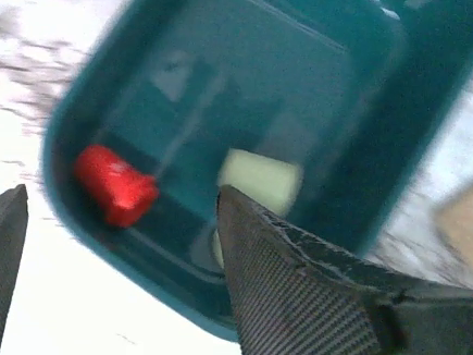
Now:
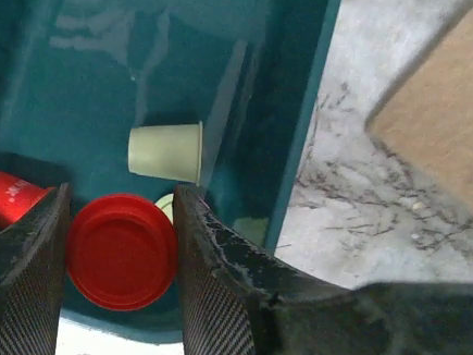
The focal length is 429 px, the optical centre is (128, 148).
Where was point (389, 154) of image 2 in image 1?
[447, 245]
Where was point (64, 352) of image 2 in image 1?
[103, 327]
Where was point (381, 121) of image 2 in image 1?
[450, 214]
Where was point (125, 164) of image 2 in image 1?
[211, 178]
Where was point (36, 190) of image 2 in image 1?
[134, 173]
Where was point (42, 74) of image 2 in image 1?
[163, 76]
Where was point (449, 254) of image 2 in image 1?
out of view
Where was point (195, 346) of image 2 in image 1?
on the gripper
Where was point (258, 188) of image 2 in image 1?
[334, 235]
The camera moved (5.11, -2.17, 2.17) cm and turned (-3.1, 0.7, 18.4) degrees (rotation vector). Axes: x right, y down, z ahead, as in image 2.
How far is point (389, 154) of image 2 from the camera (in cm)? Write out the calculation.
In image 1: (447, 245)
Lens distortion: too large to triangulate
Depth by eye: about 24.4 cm
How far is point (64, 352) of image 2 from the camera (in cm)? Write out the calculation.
In image 1: (103, 327)
Lens distortion: small
Without the rotation = (103, 327) rotated by (3.1, -0.7, -18.4) degrees = (151, 300)
Shift in x = 151 - 64 = 87 px
Pixels from centre = 151 - 128 = 23 px
Depth = (focal length * move right - pixels from centre * move ahead) / shift = (429 * 5.11 - 23 * 2.17) / 87 = (2192.19 - 49.91) / 87 = 2142.28 / 87 = 24.6 cm
